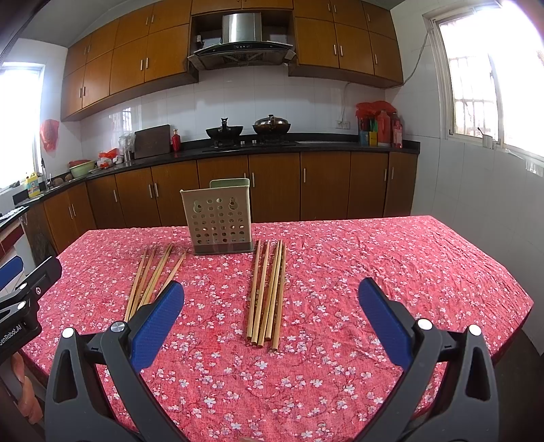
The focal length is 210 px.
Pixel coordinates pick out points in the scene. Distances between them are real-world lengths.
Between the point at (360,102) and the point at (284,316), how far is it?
About 2.27 m.
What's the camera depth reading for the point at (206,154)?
About 1.38 m.
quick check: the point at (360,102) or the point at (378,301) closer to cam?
The point at (378,301).
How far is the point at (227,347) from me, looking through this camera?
About 0.22 m.
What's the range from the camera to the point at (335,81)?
About 1.72 m.
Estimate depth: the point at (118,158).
About 1.68 m.
